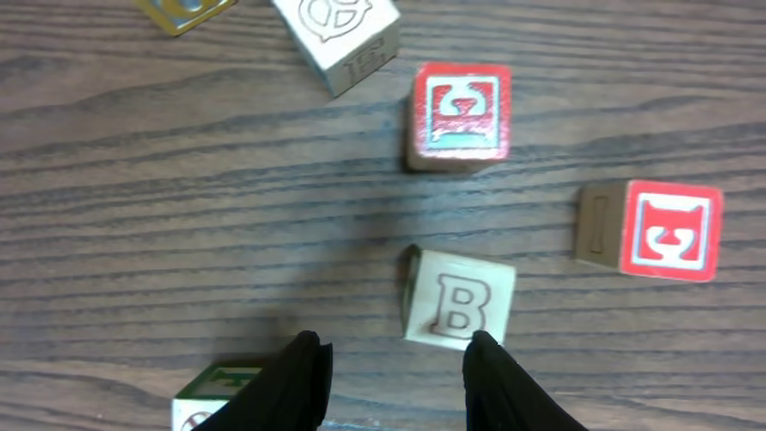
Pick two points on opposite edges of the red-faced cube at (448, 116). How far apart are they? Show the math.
True span ≈ 3.0 cm
Endpoints: (413, 115), (510, 119)
Span in pixels = sqrt((510 - 413)^2 + (119 - 115)^2) = 97 px
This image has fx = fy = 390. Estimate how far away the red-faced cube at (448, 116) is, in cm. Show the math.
Depth = focal length * true span / span in pixels = 390 * 3.0 / 97 = 12.1 cm
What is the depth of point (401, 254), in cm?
15.1
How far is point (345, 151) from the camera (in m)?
0.151
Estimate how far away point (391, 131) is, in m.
0.151
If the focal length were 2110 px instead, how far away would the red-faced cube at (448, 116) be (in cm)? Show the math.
Depth = focal length * true span / span in pixels = 2110 * 3.0 / 97 = 65.3 cm
